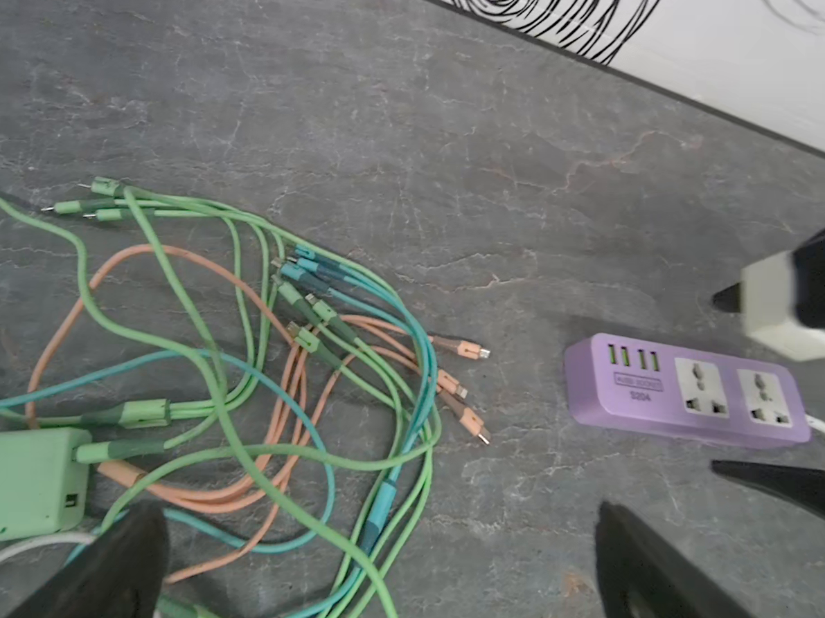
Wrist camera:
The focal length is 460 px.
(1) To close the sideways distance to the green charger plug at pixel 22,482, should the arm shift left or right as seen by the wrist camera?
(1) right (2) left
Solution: 2
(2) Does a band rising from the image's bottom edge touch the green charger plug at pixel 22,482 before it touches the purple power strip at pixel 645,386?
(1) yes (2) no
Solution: 1
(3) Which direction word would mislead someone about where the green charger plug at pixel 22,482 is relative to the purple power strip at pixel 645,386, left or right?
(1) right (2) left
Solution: 1
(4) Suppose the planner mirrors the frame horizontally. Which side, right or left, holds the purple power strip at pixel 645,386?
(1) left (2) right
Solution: 1
